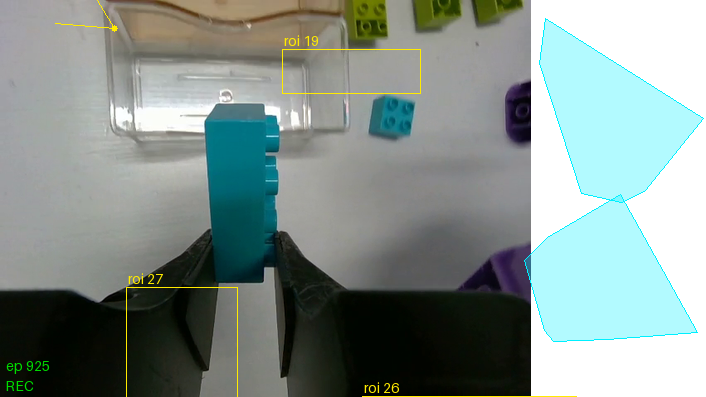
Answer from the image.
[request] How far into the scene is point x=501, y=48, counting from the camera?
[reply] 33.3 centimeters
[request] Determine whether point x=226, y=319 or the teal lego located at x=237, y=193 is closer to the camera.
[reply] the teal lego located at x=237, y=193
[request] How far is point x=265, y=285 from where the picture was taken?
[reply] 29.3 centimeters
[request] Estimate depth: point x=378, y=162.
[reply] 31.0 centimeters
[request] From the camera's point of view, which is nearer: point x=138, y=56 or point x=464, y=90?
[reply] point x=138, y=56
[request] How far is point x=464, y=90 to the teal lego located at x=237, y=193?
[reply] 32.2 centimeters
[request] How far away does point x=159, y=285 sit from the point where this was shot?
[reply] 8.3 centimeters
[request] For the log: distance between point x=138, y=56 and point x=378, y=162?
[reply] 23.1 centimeters
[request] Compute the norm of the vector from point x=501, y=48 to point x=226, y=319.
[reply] 38.6 centimeters
